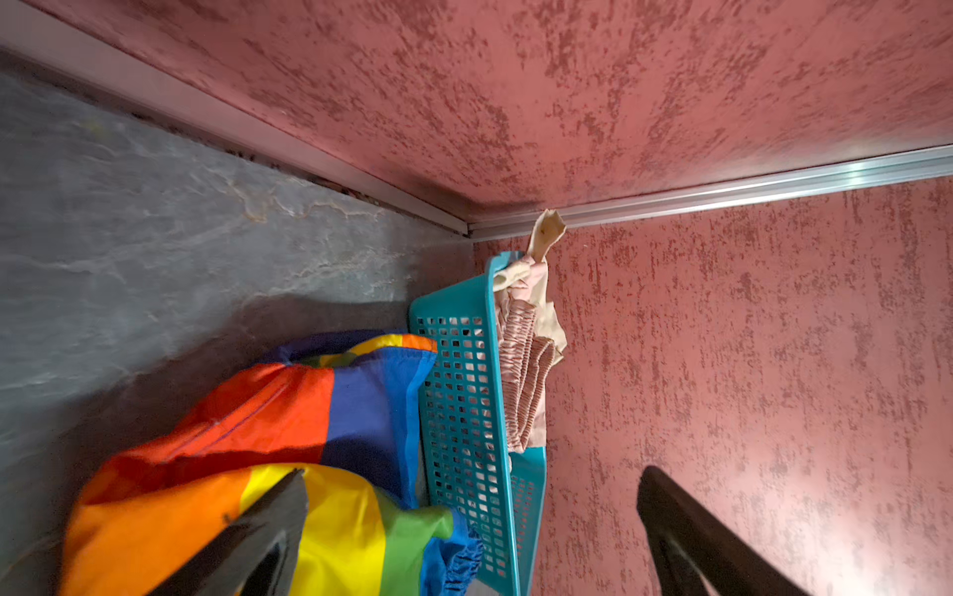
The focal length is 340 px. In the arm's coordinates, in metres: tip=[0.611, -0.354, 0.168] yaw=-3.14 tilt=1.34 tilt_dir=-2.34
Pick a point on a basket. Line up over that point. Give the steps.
Basket: at (471, 468)
Going straight down, the gripper lands at: (172, 468)
Gap right in the picture: about 0.255 m
Gap up in the picture: about -0.034 m
Picture right, in the arm's axes = (cos(yaw), sin(yaw)) = (cos(-3.14), sin(-3.14)) = (-1.000, -0.002)
Picture up, in the arm's axes = (-sin(yaw), cos(yaw)) = (0.002, -1.000)
Move = gap right * picture right + gap up * picture up = 0.255 * (-1.000, -0.002) + (-0.034) * (0.002, -1.000) = (-0.255, 0.033) m
Target = tip + move = (0.611, -0.354) + (-0.255, 0.033) = (0.356, -0.321) m
Distance to move = sqrt((-0.255)^2 + 0.033^2) = 0.257 m
Already lined up (within 0.02 m)? 0.257 >= 0.02, so no
